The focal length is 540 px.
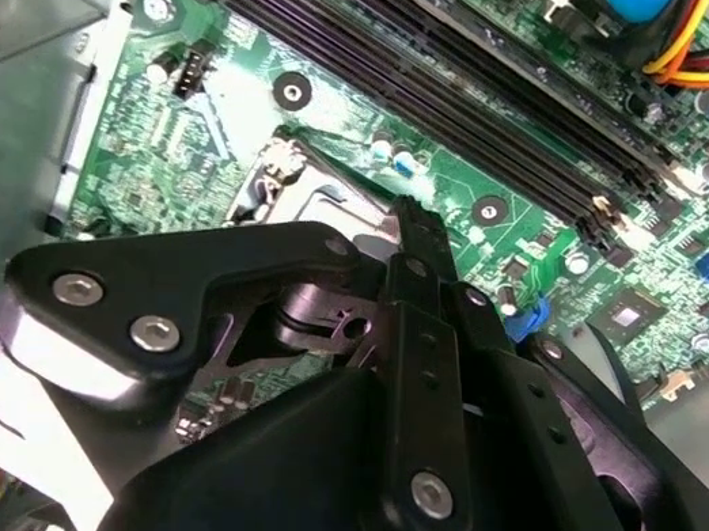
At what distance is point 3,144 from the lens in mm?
144

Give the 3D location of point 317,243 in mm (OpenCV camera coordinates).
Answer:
(-8, -4, 112)

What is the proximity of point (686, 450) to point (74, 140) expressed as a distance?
267mm

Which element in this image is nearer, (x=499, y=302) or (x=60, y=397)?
(x=60, y=397)

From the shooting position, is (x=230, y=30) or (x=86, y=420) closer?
(x=86, y=420)

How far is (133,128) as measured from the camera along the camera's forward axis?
0.18m

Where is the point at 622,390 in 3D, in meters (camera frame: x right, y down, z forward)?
(0.078, 0.036, 0.152)

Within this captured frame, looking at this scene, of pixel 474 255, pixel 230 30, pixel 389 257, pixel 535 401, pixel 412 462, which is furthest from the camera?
pixel 474 255

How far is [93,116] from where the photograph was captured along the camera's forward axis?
0.18m

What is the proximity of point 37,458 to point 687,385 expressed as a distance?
0.744 ft

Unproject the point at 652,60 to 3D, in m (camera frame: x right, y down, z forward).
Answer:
(0.069, -0.048, 0.121)

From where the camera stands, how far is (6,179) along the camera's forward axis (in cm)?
15.7

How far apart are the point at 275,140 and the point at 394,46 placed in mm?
47

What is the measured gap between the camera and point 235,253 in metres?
0.10

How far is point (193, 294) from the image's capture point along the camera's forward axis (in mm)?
82

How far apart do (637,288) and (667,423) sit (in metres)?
0.08

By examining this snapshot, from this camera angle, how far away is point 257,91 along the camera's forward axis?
16.5 cm

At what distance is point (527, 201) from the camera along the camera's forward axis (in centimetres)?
17.9

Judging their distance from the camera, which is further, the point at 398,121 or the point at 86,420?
the point at 398,121

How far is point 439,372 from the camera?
0.282 ft

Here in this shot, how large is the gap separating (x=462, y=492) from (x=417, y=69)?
0.12 meters

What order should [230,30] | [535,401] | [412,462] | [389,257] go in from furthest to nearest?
[230,30]
[389,257]
[535,401]
[412,462]

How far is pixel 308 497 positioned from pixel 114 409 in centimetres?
2.8
